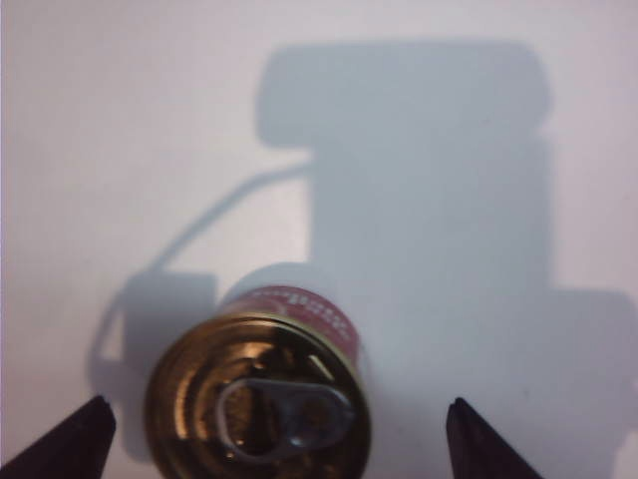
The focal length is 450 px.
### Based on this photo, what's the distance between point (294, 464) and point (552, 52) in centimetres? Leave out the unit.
13.3

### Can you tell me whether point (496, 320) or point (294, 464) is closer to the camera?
point (294, 464)

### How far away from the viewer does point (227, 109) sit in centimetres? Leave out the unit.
14.1

